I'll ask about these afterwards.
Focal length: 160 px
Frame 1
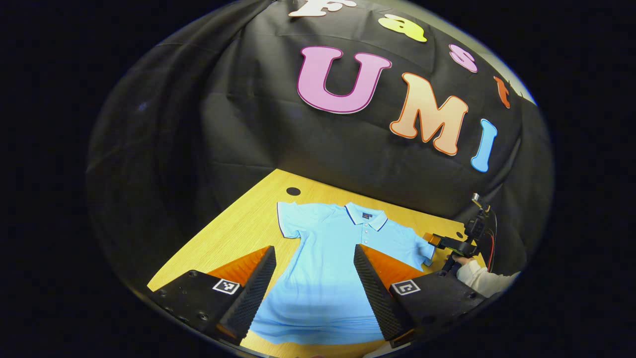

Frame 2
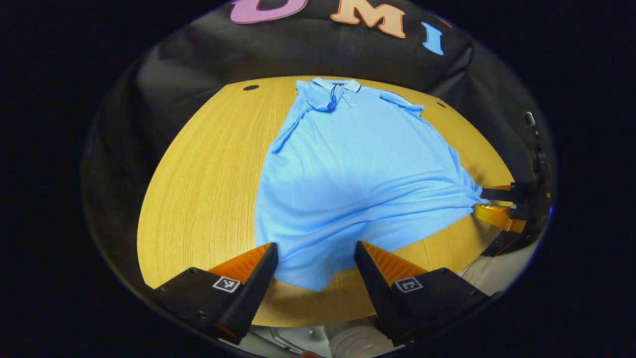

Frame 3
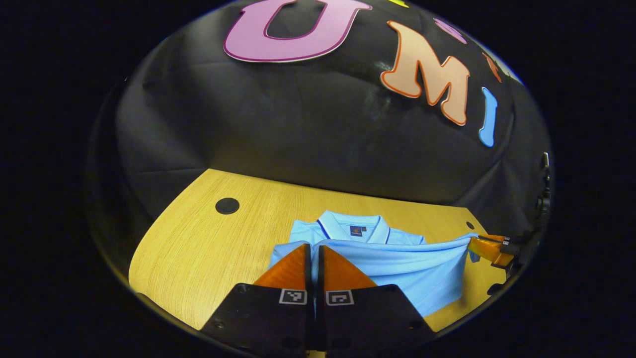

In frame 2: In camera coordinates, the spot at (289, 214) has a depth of 15.7 centimetres.
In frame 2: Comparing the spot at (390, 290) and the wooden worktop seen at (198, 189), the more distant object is the wooden worktop seen at (198, 189).
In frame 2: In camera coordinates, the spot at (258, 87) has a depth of 38.0 centimetres.
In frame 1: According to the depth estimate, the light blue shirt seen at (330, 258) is 32.7 centimetres from the camera.
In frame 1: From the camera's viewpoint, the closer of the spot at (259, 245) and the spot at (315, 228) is the spot at (259, 245).
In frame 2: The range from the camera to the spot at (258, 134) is 23.1 centimetres.
